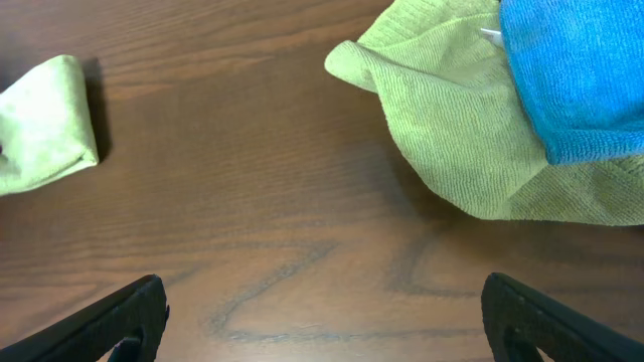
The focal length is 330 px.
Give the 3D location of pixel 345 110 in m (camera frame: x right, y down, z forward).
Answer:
(0.022, -0.058, 0.273)

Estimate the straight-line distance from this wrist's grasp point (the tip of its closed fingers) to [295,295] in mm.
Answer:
152

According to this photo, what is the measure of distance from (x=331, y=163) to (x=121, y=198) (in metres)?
0.20

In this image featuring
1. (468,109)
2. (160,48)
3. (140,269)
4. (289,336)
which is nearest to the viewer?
(468,109)

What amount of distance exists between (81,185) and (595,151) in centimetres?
39.3

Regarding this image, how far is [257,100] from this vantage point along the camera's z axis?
295 mm

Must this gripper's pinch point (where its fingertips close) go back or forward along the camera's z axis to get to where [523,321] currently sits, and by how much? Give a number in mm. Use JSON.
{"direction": "back", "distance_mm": 19}

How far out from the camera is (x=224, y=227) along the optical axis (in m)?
0.27

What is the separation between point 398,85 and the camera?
0.675ft

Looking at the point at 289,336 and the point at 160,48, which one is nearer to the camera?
the point at 289,336

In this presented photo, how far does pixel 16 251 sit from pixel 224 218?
0.690ft

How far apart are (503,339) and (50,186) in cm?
38.8

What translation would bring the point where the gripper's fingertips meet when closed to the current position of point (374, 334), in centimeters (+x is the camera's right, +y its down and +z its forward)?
(3.8, 6.9, 12.4)

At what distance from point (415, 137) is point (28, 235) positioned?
35.7 cm

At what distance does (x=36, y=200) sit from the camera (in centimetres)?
31.4

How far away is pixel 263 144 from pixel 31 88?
0.754 ft

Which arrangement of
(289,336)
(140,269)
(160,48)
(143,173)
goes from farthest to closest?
(160,48) → (143,173) → (140,269) → (289,336)

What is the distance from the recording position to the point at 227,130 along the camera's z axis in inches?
11.48

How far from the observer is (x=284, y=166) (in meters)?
0.27

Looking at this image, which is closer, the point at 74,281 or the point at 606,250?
the point at 606,250

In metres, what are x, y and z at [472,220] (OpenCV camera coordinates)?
(0.107, 0.029, 0.227)

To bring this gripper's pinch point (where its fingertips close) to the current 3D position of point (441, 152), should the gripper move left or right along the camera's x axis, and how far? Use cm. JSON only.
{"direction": "right", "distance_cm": 7.4}

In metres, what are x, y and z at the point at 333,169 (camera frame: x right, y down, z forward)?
(0.012, -0.008, 0.259)

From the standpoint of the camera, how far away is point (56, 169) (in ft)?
0.99

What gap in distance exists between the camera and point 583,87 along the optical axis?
0.19 meters

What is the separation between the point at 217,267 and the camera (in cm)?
25.6
